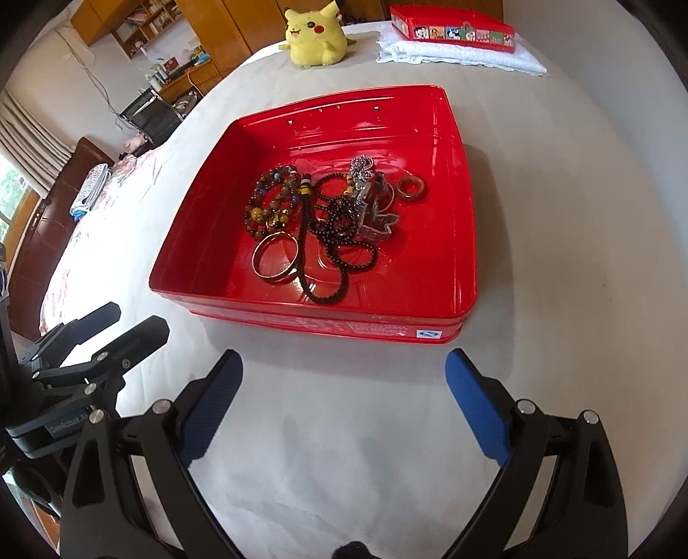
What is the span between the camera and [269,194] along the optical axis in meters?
0.276

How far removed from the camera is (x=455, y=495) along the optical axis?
127mm

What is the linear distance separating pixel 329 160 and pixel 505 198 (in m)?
0.192

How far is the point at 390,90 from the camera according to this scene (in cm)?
21.2

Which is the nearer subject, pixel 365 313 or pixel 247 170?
pixel 365 313

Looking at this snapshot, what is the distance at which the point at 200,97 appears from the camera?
5.593 ft

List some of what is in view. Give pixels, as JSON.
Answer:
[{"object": "yellow plush", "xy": [313, 36]}]

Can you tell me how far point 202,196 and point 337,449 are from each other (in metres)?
0.267

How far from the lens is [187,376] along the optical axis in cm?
21.5

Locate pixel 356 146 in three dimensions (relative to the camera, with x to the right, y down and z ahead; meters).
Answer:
(0.013, -0.156, 0.276)

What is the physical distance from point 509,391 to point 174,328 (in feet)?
1.040

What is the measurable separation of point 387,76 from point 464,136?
21.9 centimetres

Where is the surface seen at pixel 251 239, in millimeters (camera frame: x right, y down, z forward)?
(-97, -44, 259)

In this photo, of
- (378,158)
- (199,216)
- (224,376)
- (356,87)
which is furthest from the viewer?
(356,87)

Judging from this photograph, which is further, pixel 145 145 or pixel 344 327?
pixel 145 145

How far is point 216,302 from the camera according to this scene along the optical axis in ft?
0.533

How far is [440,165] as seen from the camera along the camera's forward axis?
0.235 m

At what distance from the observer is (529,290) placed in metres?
0.169
